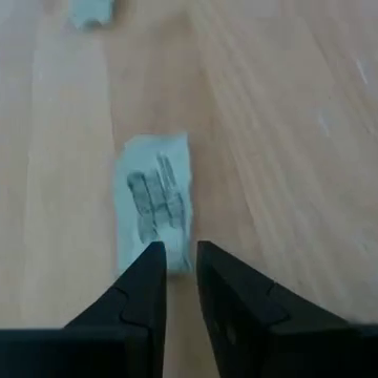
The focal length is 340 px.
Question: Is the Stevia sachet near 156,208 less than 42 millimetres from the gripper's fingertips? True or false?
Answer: True.

